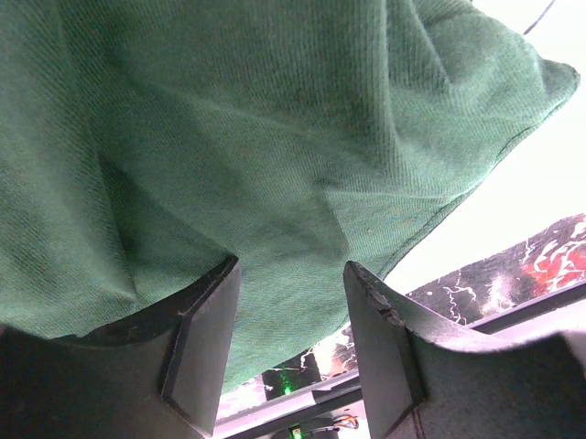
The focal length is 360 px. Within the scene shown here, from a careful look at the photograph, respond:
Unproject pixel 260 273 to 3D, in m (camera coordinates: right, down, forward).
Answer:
(-0.013, 0.020, 0.141)

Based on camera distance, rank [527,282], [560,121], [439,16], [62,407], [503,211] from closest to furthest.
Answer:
1. [62,407]
2. [439,16]
3. [560,121]
4. [503,211]
5. [527,282]

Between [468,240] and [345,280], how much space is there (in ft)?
0.226

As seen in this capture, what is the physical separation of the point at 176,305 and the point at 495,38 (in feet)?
0.363

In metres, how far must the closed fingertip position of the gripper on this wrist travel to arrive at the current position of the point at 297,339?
0.049

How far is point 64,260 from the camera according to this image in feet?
0.355

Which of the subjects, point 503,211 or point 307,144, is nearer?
point 307,144

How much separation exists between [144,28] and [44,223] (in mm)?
61

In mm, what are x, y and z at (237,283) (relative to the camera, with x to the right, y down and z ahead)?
(-23, 24, 142)

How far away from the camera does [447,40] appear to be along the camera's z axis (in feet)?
0.312

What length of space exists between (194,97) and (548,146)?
13.4 cm

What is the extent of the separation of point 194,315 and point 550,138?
143 millimetres

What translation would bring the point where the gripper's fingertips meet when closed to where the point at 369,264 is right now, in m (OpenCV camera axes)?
(0.034, -0.001, 0.005)

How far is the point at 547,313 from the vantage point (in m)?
0.306

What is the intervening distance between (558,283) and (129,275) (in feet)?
0.964

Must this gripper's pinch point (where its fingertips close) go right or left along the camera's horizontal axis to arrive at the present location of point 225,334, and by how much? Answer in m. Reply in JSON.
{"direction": "left", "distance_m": 0.023}

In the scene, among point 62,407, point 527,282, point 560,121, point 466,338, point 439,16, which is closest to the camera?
point 62,407

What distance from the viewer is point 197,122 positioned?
9.6 centimetres

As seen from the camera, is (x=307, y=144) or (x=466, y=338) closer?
(x=466, y=338)

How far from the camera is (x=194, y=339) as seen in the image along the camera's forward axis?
8.8cm

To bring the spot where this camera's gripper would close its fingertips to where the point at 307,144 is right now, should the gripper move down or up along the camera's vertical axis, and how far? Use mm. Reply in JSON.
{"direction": "up", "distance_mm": 42}

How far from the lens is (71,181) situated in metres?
0.094

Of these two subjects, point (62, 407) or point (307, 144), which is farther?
point (307, 144)

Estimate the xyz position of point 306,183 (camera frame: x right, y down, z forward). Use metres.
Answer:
(0.004, -0.013, 0.115)

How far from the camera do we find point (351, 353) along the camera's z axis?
26.1 cm

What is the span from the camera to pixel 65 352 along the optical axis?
0.140 ft

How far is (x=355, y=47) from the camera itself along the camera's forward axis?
8.4 cm
